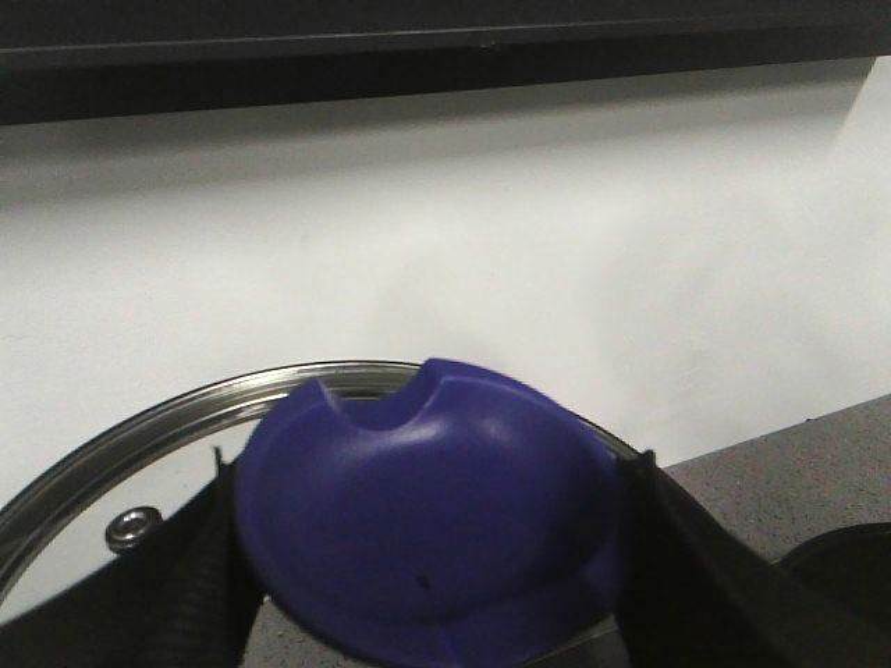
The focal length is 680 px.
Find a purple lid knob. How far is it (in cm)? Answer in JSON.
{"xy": [432, 525], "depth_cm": 10.2}
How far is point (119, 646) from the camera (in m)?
0.069
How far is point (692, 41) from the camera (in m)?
0.298
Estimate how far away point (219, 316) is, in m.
0.330
